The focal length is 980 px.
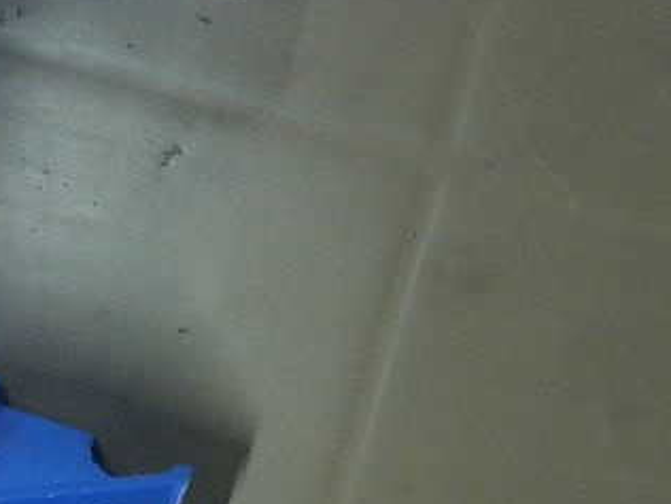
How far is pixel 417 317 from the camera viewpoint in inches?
17.61

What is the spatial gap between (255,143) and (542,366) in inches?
6.49

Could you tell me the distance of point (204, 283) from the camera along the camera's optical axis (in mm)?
447

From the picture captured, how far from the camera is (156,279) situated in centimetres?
44.8

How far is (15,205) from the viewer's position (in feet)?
1.45

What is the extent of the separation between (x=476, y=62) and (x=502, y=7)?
0.082ft

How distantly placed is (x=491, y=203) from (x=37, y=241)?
0.21 m

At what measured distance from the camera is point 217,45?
1.396ft

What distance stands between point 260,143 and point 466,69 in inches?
3.73

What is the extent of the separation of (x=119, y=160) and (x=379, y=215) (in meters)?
0.12

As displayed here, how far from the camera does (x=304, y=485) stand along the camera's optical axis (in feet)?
1.53

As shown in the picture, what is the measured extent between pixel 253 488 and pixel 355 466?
50mm

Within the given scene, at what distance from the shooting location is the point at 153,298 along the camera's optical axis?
0.45 metres

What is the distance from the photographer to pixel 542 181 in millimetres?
433

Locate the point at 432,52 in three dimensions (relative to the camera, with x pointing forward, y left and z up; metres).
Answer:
(0.423, -0.041, 0.085)

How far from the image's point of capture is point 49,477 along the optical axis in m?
0.42

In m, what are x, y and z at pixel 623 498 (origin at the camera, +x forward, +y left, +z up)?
(0.462, -0.136, -0.116)

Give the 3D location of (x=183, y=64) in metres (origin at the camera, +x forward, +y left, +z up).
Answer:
(0.428, 0.066, 0.081)
